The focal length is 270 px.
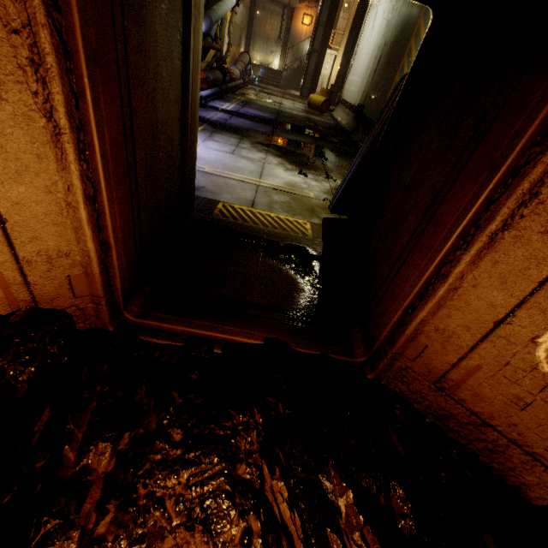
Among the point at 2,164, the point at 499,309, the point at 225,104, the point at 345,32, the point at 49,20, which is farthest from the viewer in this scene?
the point at 345,32

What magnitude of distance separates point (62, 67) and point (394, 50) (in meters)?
12.5

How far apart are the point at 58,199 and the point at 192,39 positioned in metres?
1.78

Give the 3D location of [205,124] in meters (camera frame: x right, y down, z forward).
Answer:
(-1.96, -4.24, 7.77)

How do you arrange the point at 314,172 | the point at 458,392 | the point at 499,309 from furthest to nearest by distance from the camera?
the point at 314,172, the point at 458,392, the point at 499,309

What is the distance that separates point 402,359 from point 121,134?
2250 millimetres

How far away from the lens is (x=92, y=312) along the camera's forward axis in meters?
1.83

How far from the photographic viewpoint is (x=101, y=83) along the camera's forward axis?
1.23m

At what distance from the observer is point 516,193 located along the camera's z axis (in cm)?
123

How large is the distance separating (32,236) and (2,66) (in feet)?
2.35

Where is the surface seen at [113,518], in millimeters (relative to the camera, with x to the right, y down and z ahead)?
(-675, 1027, 1151)

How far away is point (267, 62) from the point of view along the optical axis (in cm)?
2656

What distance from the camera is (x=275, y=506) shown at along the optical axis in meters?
1.31

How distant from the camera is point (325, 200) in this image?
520 cm

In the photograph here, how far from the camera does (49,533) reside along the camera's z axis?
41.6 inches

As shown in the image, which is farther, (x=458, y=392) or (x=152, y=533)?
(x=458, y=392)

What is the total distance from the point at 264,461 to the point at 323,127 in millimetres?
13438

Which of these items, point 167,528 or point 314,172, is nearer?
point 167,528

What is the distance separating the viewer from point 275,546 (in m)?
1.17

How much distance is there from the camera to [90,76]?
1.15 m

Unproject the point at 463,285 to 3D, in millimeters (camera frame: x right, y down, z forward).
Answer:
(1061, 65, 1532)

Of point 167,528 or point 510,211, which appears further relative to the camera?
point 510,211

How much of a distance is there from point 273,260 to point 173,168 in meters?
1.37
